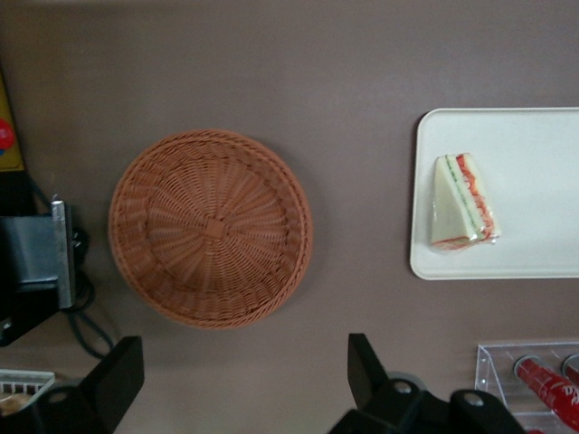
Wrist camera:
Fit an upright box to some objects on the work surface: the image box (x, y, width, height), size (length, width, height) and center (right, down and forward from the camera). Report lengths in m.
1. brown wicker basket: [109, 130, 204, 198], [0.282, 0.281, 0.058], [-0.112, 0.020, 0.528] m

